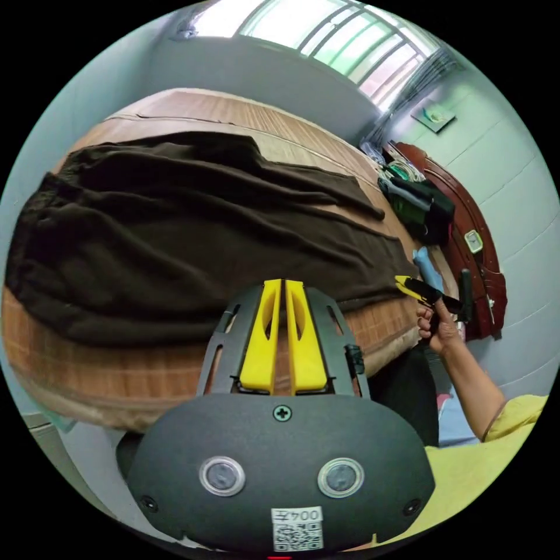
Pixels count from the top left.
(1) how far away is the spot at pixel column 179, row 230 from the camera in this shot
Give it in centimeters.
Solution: 19.0
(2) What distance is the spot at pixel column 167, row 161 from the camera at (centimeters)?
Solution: 17.2
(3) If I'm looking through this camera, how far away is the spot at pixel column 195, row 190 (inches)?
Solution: 8.1
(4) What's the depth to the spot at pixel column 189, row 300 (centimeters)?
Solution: 16.6
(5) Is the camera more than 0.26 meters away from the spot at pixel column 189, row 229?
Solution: no
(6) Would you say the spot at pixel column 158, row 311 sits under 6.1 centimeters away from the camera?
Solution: no
